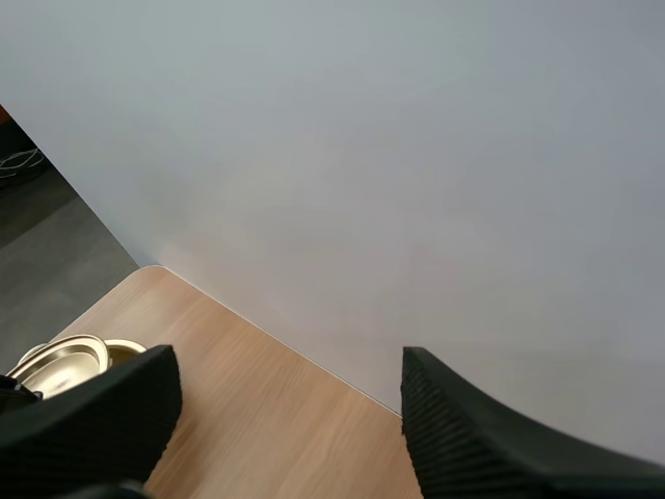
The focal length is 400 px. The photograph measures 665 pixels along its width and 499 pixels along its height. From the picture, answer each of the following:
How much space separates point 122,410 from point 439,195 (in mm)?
163

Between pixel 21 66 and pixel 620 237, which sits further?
pixel 21 66

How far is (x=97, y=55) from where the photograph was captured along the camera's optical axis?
0.303 metres

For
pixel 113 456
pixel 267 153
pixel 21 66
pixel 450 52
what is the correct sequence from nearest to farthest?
pixel 113 456, pixel 450 52, pixel 267 153, pixel 21 66

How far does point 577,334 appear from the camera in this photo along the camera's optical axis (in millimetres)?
207

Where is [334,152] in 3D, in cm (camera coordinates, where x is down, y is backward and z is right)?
(-5.6, -22.4, -0.1)

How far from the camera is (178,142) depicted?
1.061 feet

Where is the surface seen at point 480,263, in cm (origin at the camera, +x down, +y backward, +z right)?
(0.5, -21.5, 7.8)

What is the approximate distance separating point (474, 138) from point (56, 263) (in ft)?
6.776

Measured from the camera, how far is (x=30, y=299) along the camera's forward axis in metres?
1.646

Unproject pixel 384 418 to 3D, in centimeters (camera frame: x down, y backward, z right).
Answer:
(19.3, -47.0, 5.8)

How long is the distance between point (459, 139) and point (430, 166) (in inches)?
0.86

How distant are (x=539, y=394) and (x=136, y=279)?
0.611 metres

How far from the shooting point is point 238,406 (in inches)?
19.71

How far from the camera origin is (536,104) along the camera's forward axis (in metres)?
0.145

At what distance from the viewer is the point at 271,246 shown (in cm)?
35.5

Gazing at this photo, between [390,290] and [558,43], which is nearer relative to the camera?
[558,43]

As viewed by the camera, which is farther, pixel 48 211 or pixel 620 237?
pixel 48 211

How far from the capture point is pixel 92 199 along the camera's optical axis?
0.635m

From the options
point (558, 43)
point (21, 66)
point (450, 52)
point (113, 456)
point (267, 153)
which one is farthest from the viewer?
point (21, 66)

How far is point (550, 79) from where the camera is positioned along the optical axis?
0.449 ft

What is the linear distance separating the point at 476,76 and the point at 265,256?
26.5 cm

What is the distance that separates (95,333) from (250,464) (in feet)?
1.059
